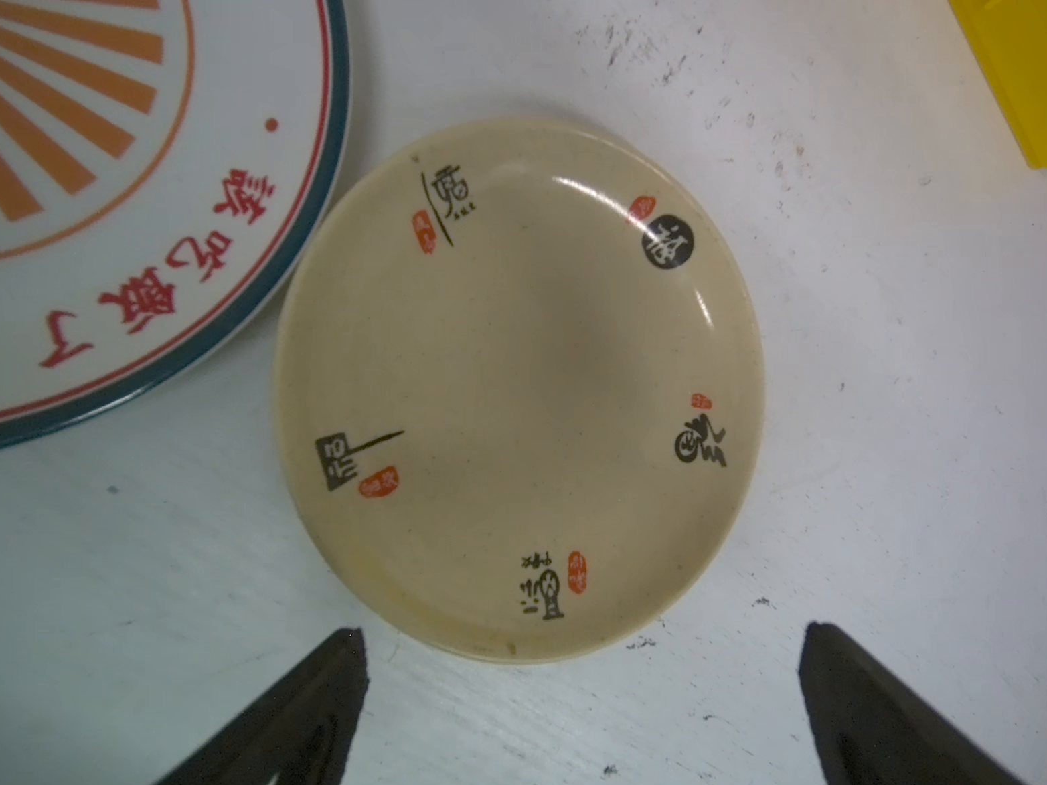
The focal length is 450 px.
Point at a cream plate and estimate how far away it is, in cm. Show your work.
Location: (519, 389)
Opposite edges: (278, 423), (764, 357)
Span in pixels = sqrt((764 - 278)^2 + (423 - 357)^2) = 490 px
Real span: about 15.1 cm
Distance = focal length * real span / span in pixels = 450 * 15.1 / 490 = 13.9 cm
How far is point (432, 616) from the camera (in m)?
0.127
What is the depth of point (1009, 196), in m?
0.248
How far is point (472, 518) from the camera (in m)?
0.139
